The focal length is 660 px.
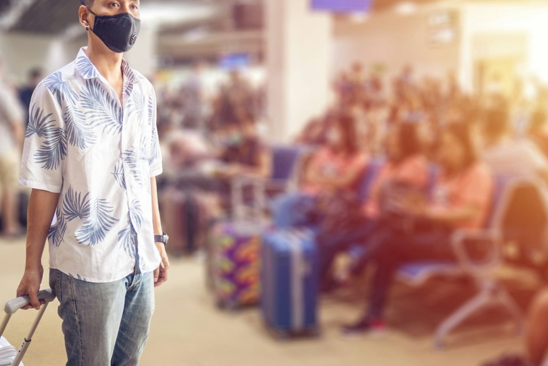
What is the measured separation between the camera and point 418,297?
5.04 meters

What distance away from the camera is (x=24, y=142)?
1.42m

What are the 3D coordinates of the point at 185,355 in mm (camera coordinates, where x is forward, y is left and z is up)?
(2345, 321, -622)

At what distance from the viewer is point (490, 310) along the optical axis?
15.7 ft

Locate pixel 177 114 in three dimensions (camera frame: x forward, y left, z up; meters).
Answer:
(13.92, 2.05, 1.45)

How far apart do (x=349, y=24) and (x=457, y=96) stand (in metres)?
10.7

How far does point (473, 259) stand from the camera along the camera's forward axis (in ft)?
14.2

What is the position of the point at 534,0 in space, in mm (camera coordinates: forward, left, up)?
(19171, -7425, 5200)

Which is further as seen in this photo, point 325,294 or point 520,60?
point 520,60

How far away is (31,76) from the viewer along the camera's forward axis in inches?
273

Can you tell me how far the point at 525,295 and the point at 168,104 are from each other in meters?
11.6

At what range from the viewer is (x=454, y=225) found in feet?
14.0

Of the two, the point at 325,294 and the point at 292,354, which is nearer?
the point at 292,354

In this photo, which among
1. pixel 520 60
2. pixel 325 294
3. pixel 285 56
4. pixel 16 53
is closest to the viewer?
pixel 325 294

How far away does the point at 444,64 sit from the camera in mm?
19502

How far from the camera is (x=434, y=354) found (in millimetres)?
3910

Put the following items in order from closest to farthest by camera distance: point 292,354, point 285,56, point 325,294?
point 292,354, point 325,294, point 285,56

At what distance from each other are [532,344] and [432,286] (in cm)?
198

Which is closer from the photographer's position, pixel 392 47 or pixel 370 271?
pixel 370 271

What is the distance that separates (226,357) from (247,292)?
36.6 inches

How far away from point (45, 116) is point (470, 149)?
11.1 feet

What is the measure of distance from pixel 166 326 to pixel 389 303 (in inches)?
68.9

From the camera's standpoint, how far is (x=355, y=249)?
4.69 metres
